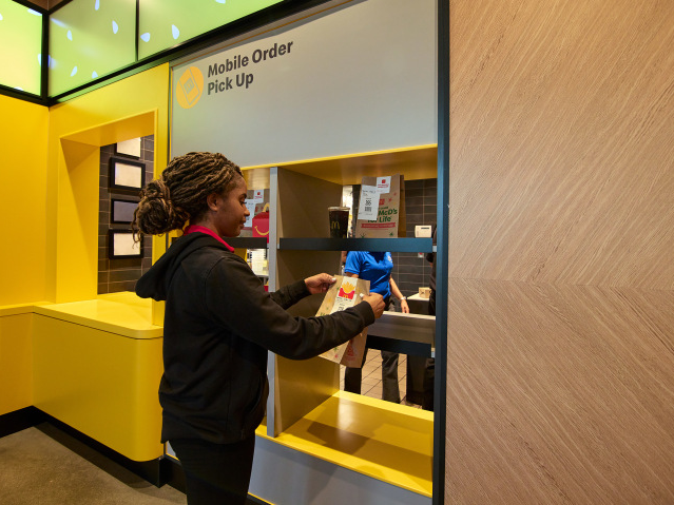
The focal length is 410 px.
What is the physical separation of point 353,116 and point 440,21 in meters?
0.52

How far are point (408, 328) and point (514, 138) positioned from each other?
3.68ft

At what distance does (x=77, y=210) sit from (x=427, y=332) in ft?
10.0

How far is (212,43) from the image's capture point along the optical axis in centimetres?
231

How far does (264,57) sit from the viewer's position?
216 centimetres

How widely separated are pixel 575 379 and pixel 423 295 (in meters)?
4.23

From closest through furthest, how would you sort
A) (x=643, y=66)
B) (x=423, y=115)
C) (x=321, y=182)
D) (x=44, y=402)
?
(x=643, y=66) < (x=423, y=115) < (x=321, y=182) < (x=44, y=402)

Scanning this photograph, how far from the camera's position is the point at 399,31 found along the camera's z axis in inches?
68.3

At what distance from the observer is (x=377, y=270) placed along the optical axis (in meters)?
3.15

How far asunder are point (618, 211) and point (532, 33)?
2.09ft

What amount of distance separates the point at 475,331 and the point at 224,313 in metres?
0.87

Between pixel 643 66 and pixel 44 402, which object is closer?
pixel 643 66

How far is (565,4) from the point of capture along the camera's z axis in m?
1.29

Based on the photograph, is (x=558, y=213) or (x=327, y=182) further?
(x=327, y=182)

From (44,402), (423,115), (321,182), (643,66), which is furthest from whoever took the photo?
(44,402)

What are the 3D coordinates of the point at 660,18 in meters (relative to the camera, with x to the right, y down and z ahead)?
(0.92, -0.67, 1.17)

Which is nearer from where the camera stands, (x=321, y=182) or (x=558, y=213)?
(x=558, y=213)

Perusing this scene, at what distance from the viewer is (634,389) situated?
122cm

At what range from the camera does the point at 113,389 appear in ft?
8.18

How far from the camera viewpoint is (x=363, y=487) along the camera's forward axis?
5.75 feet

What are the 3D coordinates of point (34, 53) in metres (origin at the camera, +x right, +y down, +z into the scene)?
(-2.47, -1.63, 3.27)

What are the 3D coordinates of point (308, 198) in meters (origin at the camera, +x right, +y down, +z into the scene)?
(-0.16, -0.29, 2.22)

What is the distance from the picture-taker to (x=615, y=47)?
4.04 ft
